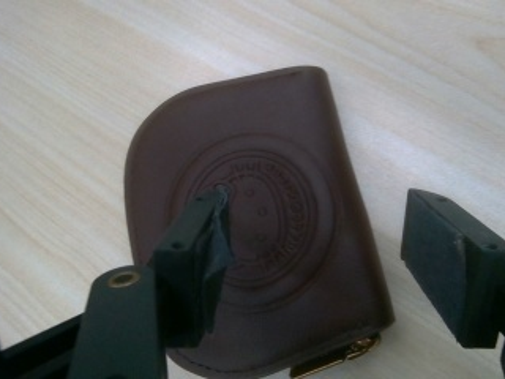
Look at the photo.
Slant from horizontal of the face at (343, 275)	1 deg
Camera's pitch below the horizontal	71 deg
